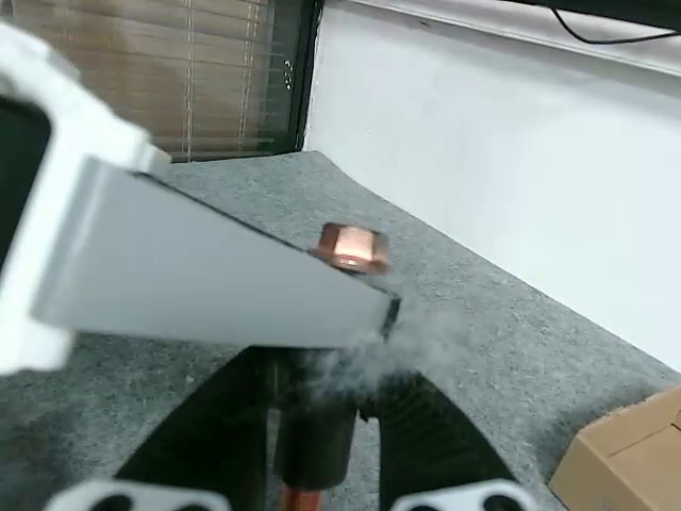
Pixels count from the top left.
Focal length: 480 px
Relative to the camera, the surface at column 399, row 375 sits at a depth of 11 centimetres.
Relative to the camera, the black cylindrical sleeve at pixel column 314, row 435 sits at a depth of 12 centimetres.
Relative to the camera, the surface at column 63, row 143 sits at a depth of 6 centimetres.
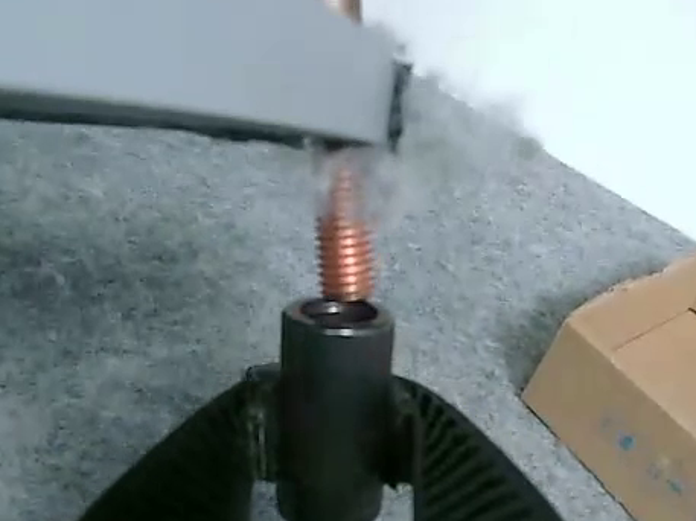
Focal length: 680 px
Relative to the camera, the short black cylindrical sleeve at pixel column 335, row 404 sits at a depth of 11 centimetres.
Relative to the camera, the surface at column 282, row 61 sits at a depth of 8 centimetres.
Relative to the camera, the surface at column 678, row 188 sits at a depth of 44 centimetres.
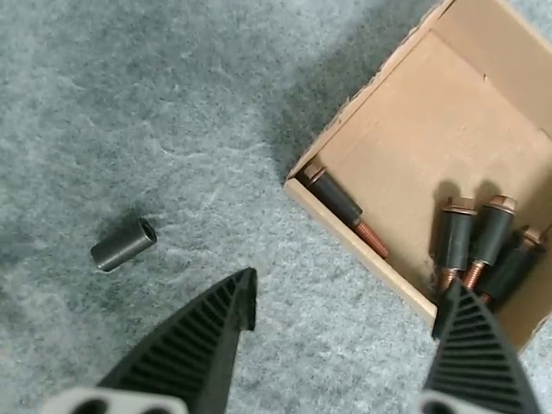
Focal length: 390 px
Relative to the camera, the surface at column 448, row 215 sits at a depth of 24 centimetres.
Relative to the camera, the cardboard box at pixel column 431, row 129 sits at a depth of 25 centimetres.
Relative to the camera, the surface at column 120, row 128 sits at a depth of 24 centimetres.
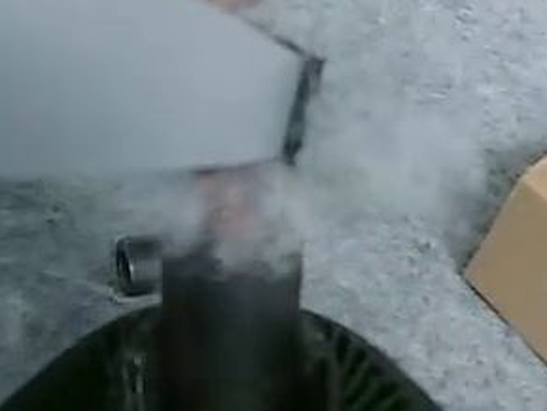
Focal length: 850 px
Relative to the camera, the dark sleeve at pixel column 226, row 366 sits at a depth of 11 centimetres.
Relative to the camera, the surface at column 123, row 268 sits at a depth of 25 centimetres.
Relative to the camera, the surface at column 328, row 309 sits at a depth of 27 centimetres.
